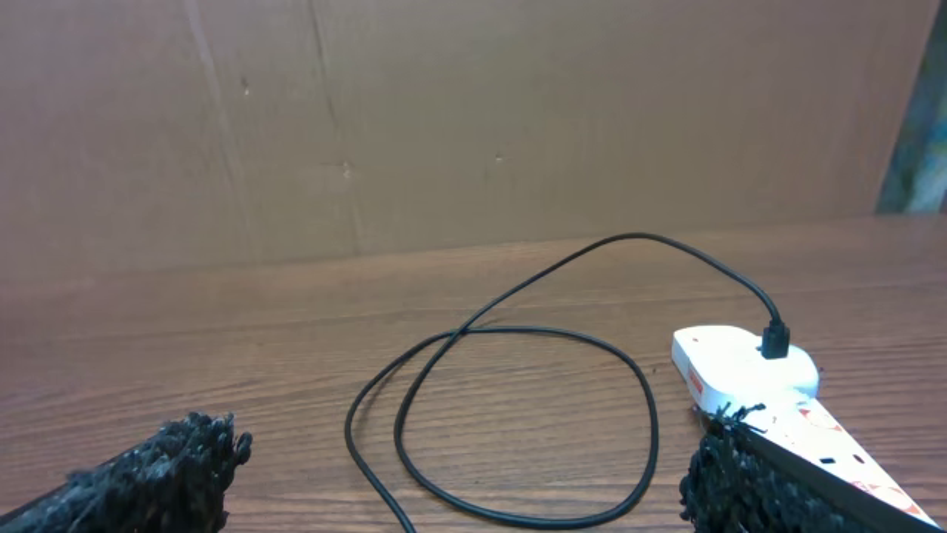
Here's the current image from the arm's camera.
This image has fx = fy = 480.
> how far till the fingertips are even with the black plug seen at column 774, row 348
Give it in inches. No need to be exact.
7 inches.
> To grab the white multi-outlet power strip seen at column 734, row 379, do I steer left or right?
Right.
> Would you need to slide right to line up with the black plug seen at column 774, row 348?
Yes.
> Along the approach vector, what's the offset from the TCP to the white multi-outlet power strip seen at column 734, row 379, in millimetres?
164 millimetres.
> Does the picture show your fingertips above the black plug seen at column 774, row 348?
No.
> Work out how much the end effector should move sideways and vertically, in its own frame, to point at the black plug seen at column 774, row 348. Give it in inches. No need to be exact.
Right: 7 inches, then down: 4 inches.
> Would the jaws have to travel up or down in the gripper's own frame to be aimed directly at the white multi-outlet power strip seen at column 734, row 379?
Down.
